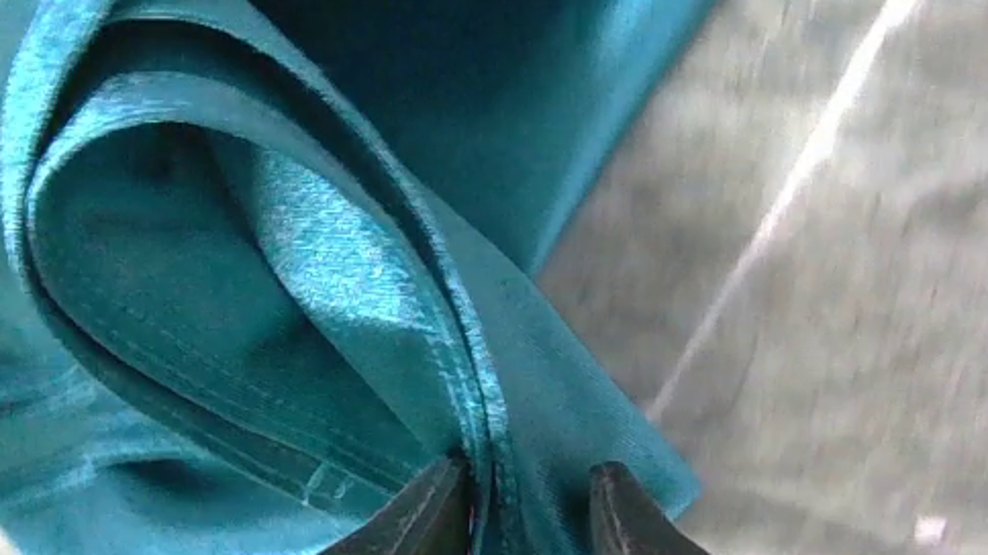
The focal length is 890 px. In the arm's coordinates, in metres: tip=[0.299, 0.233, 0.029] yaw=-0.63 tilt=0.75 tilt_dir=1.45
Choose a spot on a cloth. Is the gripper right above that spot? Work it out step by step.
Cloth: at (225, 35)
Spot straight below the gripper: (529, 478)
Gap right in the image ≈ -0.036 m
Gap up in the image ≈ 0.069 m
Image right, in the arm's axes = (cos(yaw), sin(yaw)) = (cos(-0.63), sin(-0.63)) = (0.808, -0.589)
Image up, in the arm's axes = (-sin(yaw), cos(yaw)) = (0.589, 0.808)
Move = gap right · image right + gap up · image up = -0.036 · (0.808, -0.589) + 0.069 · (0.589, 0.808) = (0.012, 0.077) m
Goal = tip + move = (0.299, 0.233) + (0.012, 0.077) = (0.311, 0.310) m
Length of the move = √(0.012² + 0.077²) = 0.078 m
Lined up (within 0.02 m)? 0.078 ≥ 0.02, so no
